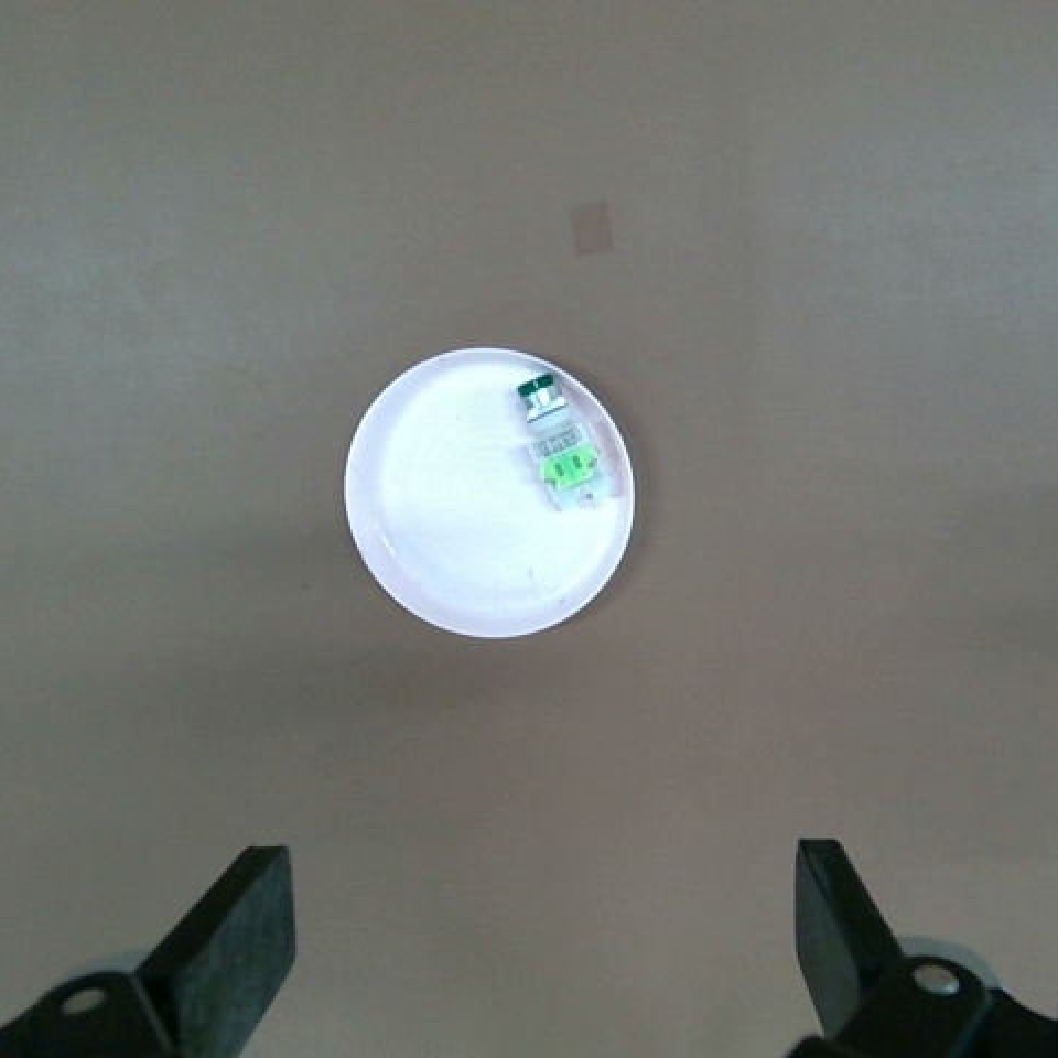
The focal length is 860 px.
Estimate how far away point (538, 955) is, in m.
0.625
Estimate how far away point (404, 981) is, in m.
0.637
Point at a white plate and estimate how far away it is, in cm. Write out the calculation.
Location: (461, 534)
Endpoints: (344, 492), (633, 492)
Size in the image = 633 - 344 = 289 px
Physical size ~ 18.6 cm
Depth = focal length * physical size / size in the image = 860 * 18.6 / 289 = 55.3 cm
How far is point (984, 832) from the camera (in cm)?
58.3
